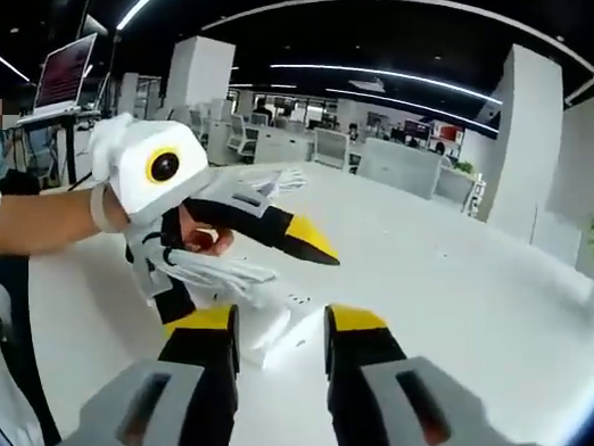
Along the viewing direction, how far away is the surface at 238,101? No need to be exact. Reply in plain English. The depth at the surface at 238,101 is 15 ft.
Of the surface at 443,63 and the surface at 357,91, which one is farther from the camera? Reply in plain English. Seen from the camera, of the surface at 357,91 and the surface at 443,63 the further one is the surface at 357,91.
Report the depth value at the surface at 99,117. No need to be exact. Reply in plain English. Along the camera's viewing axis, the surface at 99,117 is 3 ft out.
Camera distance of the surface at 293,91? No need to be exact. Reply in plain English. The camera sees the surface at 293,91 at a depth of 16 ft.
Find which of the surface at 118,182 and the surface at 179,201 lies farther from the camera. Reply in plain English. Comparing how far the surface at 118,182 and the surface at 179,201 are from the camera, the farther is the surface at 179,201.
